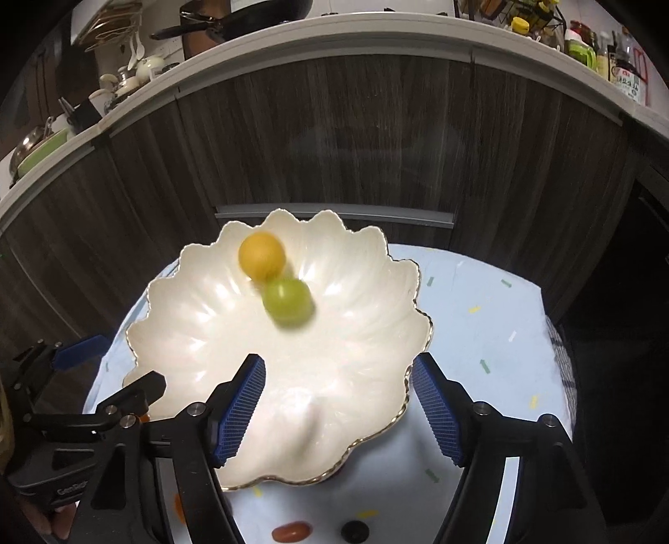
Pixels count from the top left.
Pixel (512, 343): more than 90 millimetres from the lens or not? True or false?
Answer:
True
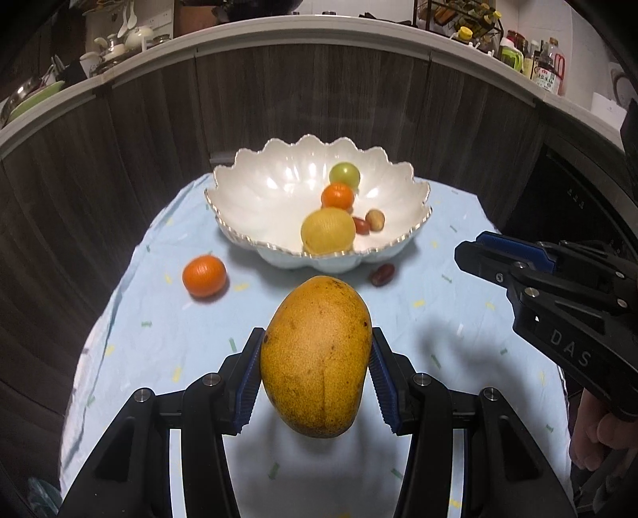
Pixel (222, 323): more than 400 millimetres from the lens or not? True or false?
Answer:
False
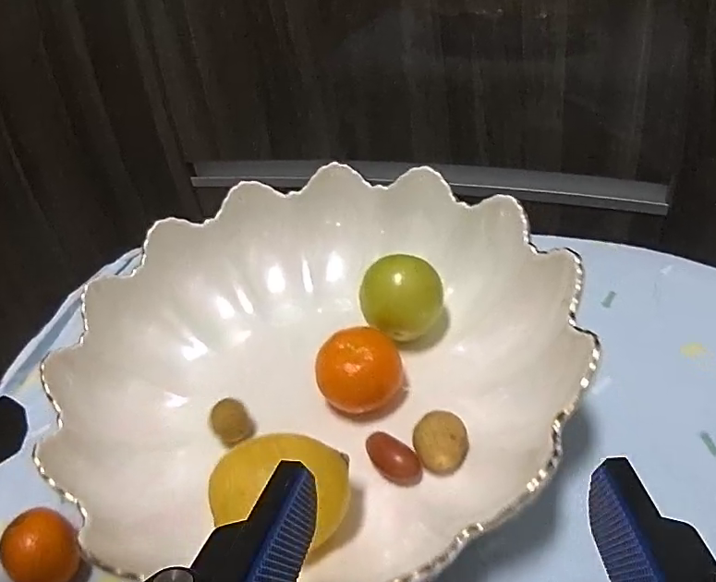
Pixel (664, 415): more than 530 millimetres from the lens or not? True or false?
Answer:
False
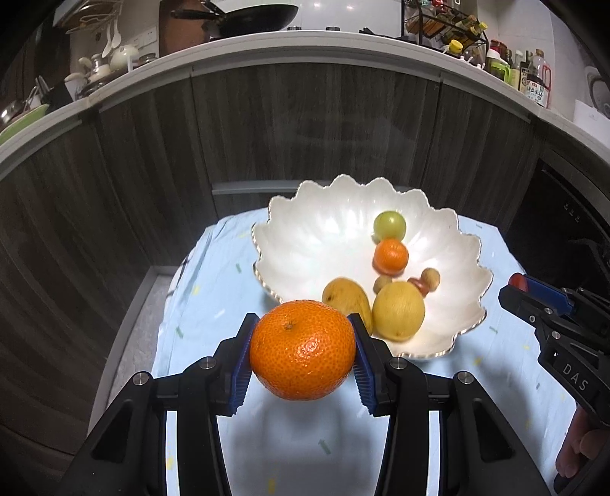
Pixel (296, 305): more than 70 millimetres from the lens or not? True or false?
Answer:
True
